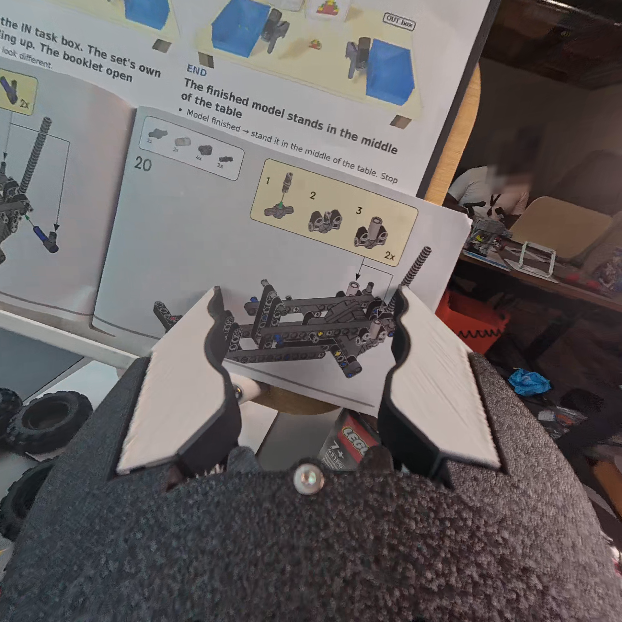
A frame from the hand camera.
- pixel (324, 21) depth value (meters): 0.13
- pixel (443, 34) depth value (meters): 0.13
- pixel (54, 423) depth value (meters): 0.25
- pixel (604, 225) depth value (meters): 1.19
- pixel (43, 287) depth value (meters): 0.15
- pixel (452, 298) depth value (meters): 1.78
